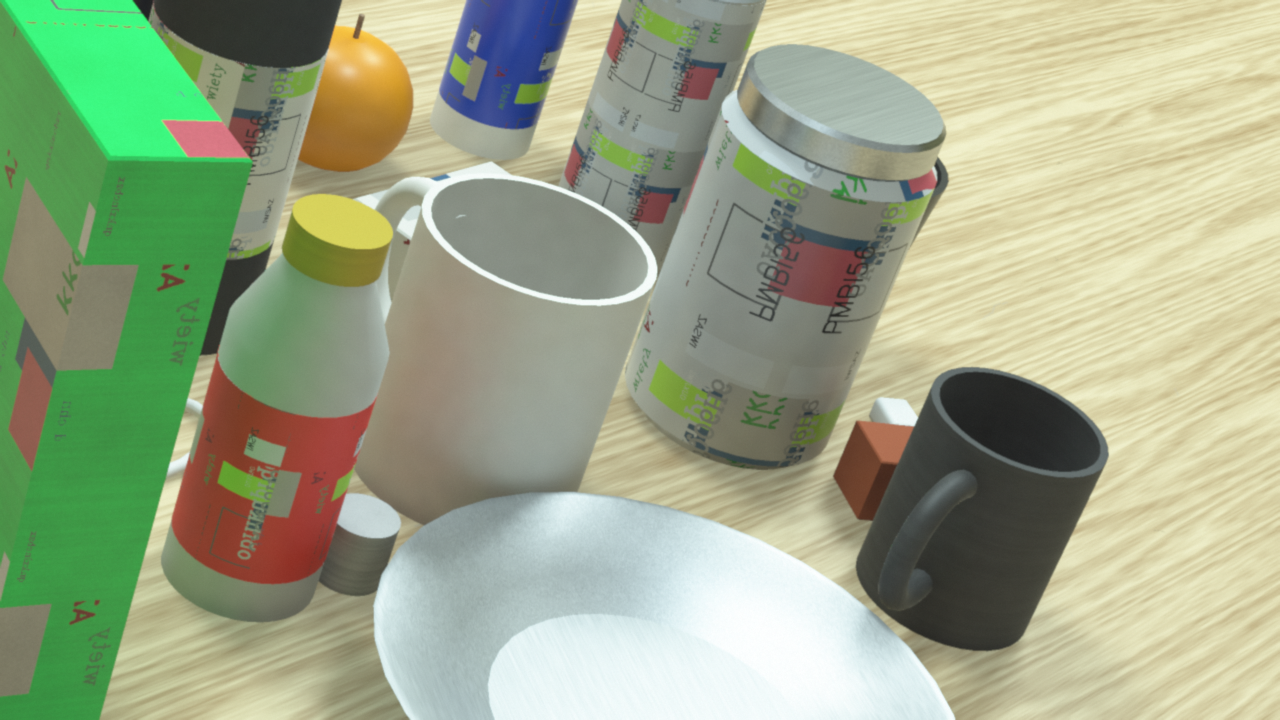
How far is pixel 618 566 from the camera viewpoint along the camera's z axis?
0.895 m

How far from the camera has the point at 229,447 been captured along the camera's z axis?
0.799 meters

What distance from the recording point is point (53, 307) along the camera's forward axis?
2.165ft

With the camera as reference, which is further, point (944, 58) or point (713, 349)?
point (944, 58)

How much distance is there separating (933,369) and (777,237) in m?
0.188

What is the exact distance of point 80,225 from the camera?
64.5 cm

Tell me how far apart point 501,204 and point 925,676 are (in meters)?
0.214

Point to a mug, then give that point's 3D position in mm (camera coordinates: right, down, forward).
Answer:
[980,508], at (115, 50, 911)

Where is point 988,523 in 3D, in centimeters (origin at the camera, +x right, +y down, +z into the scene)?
(11.8, 5.5, 91.3)

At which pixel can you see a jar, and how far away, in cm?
[784, 256], 94.5 cm

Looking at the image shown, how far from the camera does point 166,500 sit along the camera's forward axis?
34.13 inches

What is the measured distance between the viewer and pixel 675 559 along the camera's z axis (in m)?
0.903

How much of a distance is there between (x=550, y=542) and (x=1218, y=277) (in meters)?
0.507

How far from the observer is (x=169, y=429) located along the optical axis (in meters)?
0.688

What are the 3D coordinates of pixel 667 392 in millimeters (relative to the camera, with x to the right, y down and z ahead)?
(10, 12, 985)

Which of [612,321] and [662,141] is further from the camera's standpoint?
[662,141]

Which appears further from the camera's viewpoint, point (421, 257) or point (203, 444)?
point (421, 257)

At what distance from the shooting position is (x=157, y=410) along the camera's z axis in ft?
2.240

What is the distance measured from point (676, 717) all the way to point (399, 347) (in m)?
0.152
